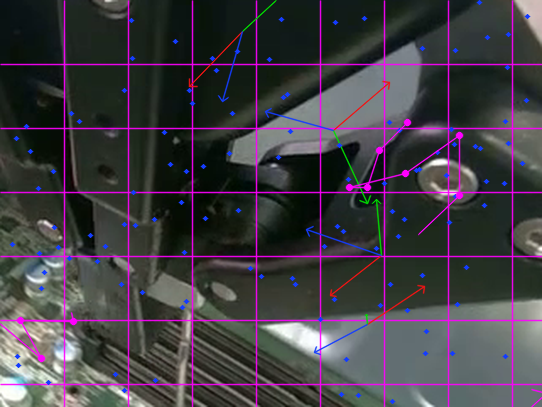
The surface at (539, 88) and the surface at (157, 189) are 0.049 metres apart.
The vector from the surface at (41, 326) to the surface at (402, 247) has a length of 0.163 metres.
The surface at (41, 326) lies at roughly 0.216 metres from the camera.
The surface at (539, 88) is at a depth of 0.075 metres.
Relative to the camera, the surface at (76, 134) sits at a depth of 0.088 metres.
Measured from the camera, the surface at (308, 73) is 0.076 metres away.
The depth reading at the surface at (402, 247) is 0.087 metres.
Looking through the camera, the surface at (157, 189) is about 0.095 metres away.
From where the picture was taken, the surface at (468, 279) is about 0.087 metres away.
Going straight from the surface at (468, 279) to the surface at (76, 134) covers 0.054 metres.
